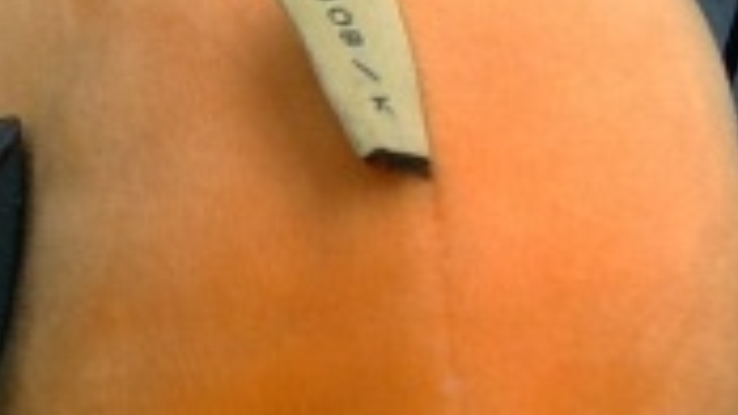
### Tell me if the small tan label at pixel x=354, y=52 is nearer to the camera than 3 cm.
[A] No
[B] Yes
A

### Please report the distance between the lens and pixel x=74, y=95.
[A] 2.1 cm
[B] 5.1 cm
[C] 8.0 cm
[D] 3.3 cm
C

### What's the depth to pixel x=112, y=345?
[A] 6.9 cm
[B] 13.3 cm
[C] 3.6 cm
A

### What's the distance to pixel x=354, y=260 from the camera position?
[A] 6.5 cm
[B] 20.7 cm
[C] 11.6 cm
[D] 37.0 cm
A

